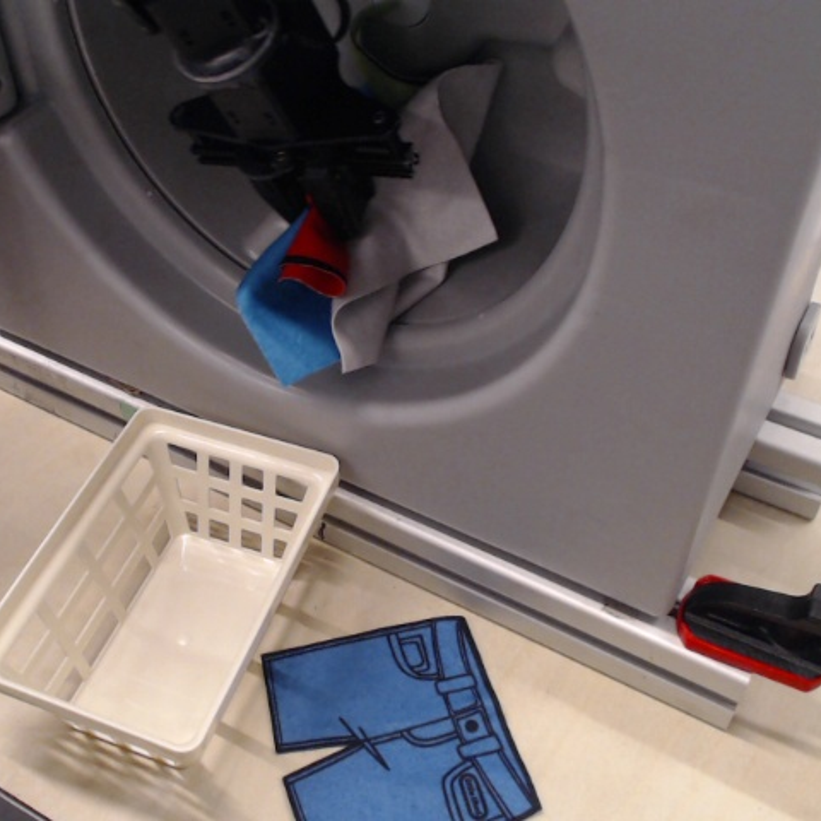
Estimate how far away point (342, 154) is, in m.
0.406
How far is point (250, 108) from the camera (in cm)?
38.4
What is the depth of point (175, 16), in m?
0.342
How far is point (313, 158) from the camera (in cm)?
41.4
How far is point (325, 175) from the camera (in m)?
0.406
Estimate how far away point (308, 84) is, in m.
0.392
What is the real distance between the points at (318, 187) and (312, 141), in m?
0.026
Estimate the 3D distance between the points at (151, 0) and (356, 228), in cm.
13.8
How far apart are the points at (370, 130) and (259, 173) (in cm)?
5.7
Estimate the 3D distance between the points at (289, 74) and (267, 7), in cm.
2.5
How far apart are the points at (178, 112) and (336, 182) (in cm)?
7.4
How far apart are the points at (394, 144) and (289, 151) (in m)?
0.049
